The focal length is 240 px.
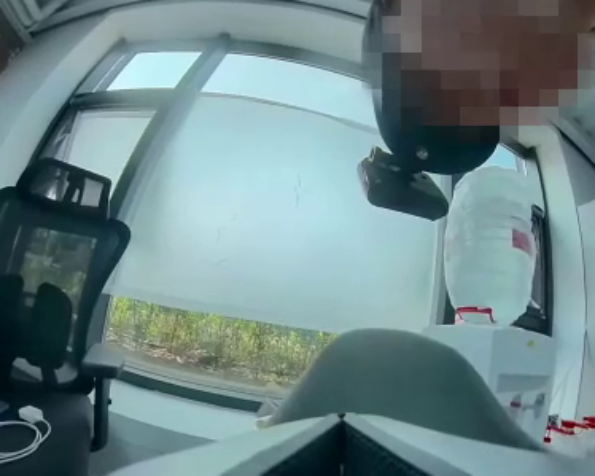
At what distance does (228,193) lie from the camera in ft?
4.039

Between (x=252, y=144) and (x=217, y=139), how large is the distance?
202 mm

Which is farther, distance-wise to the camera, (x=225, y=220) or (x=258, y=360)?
(x=225, y=220)

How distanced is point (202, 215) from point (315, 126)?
0.811 metres

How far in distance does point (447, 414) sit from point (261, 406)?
0.853m

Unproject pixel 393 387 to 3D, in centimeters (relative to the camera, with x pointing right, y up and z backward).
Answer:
(12.5, -19.5, -25.8)

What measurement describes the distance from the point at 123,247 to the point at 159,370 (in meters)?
0.581

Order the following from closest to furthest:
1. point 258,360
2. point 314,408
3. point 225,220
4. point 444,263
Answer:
point 314,408 → point 444,263 → point 258,360 → point 225,220

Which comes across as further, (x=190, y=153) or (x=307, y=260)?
(x=190, y=153)

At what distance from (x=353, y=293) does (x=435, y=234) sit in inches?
23.68

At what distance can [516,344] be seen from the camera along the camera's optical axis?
357 mm

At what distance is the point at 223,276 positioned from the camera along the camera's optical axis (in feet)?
3.552

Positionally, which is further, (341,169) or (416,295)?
(341,169)

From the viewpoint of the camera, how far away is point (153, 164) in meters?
1.273

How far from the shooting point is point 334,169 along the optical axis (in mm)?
1315

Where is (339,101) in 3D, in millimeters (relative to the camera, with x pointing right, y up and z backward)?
(248, 903, -1514)

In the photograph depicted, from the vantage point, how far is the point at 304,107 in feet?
4.790

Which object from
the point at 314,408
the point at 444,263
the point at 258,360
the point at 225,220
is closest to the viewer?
the point at 314,408

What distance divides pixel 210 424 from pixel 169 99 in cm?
168.9

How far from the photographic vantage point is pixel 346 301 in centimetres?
106.9

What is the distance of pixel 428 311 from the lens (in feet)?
3.514

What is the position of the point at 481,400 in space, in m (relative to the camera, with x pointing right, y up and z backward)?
(0.268, -0.228, -0.234)

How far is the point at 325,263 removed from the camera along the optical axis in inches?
44.43
